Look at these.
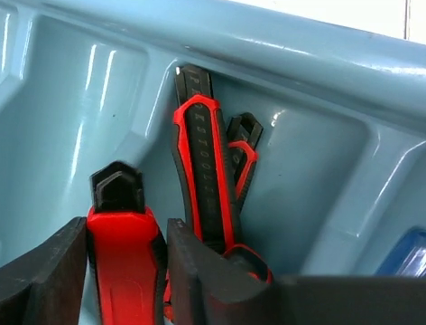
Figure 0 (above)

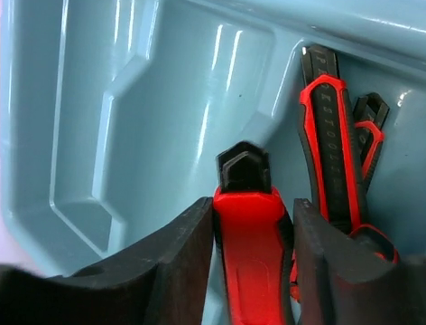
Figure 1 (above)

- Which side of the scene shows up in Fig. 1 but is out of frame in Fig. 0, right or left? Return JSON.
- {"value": "left"}
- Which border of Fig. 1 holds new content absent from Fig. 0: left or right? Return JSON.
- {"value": "left"}
